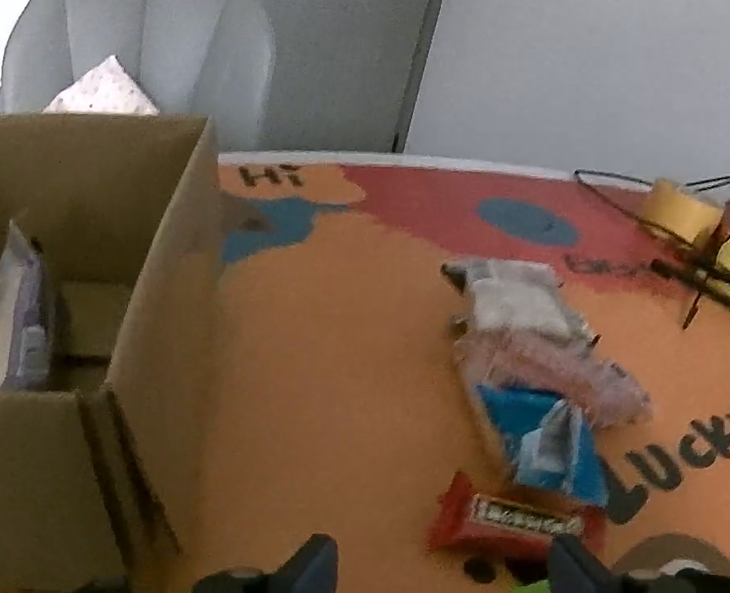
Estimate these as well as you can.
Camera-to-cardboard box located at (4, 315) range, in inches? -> I'd estimate 8.5 inches.
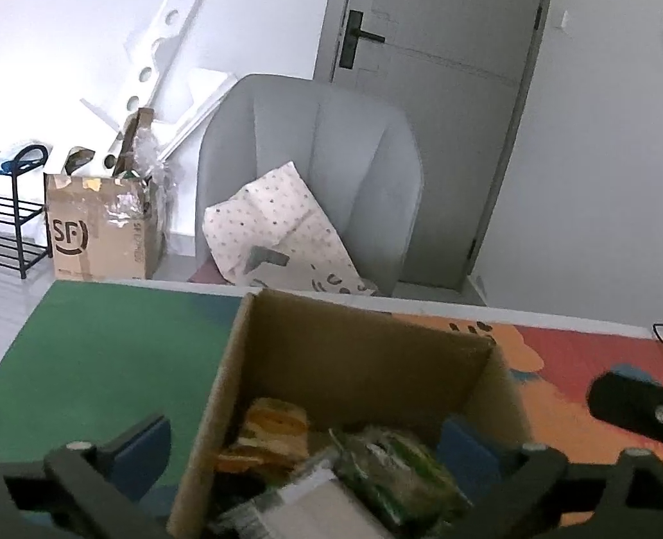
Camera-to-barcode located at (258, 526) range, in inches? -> I'd estimate 6.8 inches.
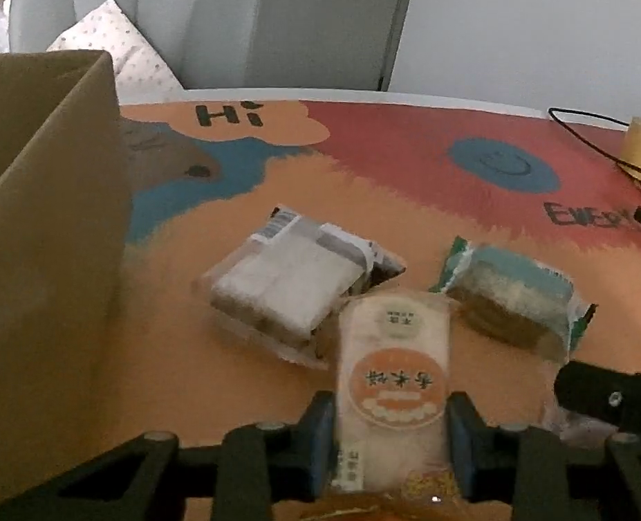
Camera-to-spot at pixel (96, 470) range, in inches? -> I'd estimate 3.3 inches.
